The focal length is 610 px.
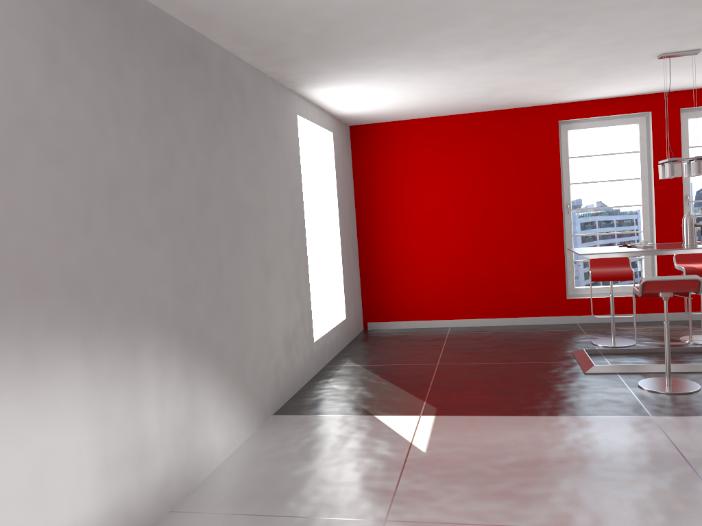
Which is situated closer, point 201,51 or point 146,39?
point 146,39

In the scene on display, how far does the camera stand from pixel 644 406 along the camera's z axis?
4145mm

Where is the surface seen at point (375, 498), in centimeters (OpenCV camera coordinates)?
(12, 119, 305)

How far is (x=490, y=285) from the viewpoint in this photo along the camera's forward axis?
743 centimetres

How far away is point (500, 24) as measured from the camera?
3934mm

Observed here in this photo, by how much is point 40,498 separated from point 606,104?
268 inches

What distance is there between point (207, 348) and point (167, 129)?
1268 mm

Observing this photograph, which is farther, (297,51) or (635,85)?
(635,85)

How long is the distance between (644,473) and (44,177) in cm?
313

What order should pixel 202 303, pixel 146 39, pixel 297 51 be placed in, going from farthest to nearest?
1. pixel 297 51
2. pixel 202 303
3. pixel 146 39

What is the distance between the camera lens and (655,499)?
285 centimetres

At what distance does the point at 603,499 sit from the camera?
2.88 m

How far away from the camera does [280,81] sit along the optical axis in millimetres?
5074

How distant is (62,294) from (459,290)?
570 centimetres

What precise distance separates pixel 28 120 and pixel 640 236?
670cm

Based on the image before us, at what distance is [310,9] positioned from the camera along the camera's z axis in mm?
3414

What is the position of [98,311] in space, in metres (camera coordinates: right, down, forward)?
(-1.08, 0.21, 2.60)

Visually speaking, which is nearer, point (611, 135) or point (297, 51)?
point (297, 51)

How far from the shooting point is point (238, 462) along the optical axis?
144 inches

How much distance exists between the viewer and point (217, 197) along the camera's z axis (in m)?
3.81

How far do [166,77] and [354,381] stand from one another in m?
3.06

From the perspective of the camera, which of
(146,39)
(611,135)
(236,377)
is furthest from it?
(611,135)

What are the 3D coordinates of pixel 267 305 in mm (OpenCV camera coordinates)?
(-624, 316, 4552)
